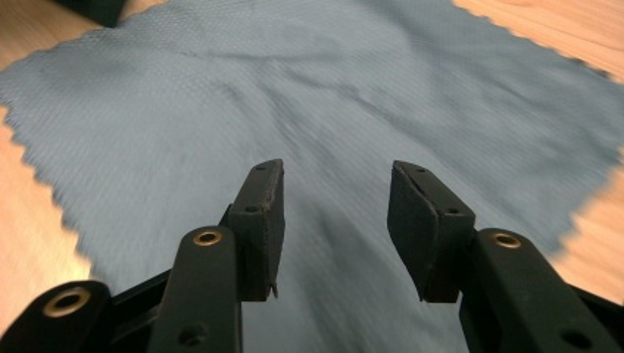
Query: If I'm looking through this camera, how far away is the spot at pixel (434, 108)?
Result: 159 millimetres.
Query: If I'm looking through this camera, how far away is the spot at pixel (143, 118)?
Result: 149 millimetres.
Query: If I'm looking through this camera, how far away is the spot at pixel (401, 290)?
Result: 114 millimetres.
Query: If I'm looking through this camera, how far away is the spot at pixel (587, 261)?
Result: 122 millimetres.
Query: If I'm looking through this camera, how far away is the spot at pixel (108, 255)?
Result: 117 millimetres.
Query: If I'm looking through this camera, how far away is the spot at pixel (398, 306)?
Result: 112 millimetres.
